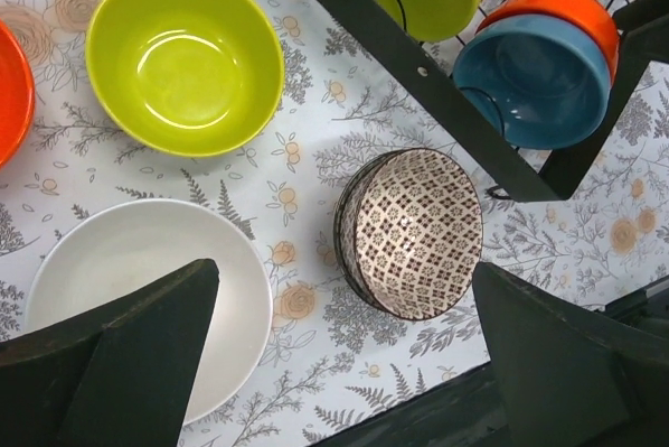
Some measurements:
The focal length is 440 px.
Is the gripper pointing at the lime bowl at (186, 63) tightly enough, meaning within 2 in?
No.
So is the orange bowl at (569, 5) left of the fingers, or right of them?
Right.
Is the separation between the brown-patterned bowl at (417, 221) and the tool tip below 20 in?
Yes.
